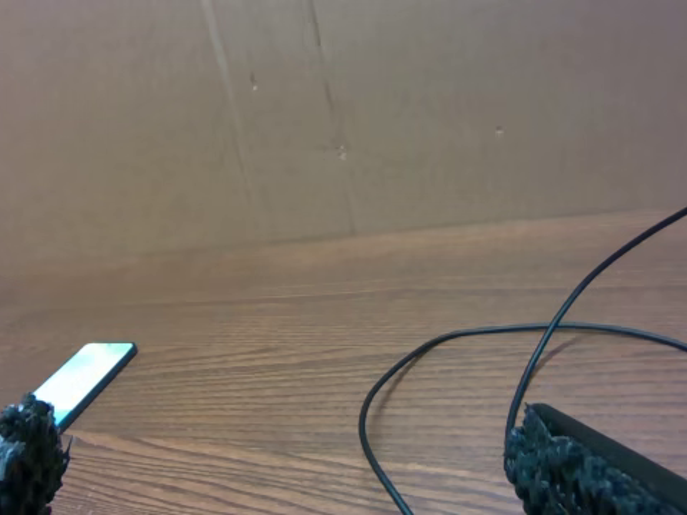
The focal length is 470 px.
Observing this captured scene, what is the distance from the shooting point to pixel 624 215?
0.557m

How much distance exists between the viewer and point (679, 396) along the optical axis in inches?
12.71

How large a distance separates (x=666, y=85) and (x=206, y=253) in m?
0.598

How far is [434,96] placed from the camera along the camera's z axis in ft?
1.829

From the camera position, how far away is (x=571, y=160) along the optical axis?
0.557 m

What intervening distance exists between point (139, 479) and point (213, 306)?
244mm

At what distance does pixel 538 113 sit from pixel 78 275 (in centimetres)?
71.0

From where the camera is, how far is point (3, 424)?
7.2 centimetres

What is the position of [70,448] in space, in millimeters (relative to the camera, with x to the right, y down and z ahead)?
(-232, 163, 372)

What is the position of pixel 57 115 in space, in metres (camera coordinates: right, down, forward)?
(-0.445, -0.223, 0.678)

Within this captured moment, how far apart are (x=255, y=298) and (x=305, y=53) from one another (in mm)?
306

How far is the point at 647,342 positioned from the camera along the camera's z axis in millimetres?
371

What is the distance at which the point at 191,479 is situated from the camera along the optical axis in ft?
1.065

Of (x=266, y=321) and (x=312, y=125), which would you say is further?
(x=312, y=125)

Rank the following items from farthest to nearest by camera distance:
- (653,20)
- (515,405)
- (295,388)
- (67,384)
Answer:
(653,20) > (67,384) > (295,388) > (515,405)

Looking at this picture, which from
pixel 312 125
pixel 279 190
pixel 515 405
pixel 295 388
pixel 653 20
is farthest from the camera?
pixel 279 190

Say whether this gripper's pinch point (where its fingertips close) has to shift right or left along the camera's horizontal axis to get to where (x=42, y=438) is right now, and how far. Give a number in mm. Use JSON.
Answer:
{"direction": "left", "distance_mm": 45}

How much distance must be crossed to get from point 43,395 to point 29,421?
0.449 meters

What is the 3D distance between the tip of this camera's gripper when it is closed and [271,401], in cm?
30.7

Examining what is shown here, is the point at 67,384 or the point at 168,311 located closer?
the point at 67,384

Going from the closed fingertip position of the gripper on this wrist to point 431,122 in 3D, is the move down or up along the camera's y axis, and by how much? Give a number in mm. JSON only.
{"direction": "up", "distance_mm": 197}

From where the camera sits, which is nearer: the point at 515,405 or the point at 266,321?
the point at 515,405

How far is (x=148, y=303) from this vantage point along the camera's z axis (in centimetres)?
58.8

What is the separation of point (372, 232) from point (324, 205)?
7.7 cm

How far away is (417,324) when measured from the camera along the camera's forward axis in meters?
0.444

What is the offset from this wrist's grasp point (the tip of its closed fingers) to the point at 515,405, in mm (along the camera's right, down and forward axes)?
(129, 69, 243)

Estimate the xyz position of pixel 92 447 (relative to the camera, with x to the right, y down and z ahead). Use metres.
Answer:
(-0.211, 0.160, 0.369)
